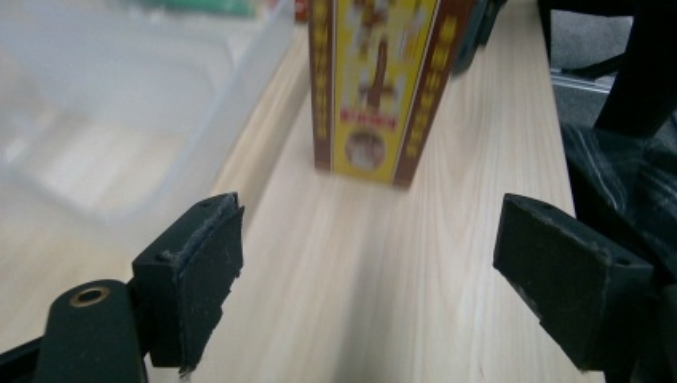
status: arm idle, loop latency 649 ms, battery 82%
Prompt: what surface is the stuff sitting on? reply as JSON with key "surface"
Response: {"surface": "light wood-grain tabletop"}

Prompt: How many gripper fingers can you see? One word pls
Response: Two

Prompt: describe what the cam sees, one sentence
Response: A black two-finger gripper is open over a light wood surface, with a yellow and brown box standing ahead and a translucent plastic container on the left.

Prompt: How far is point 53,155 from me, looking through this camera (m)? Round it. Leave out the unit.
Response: 0.21

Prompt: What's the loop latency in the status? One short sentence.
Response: The loop latency is 649 ms.

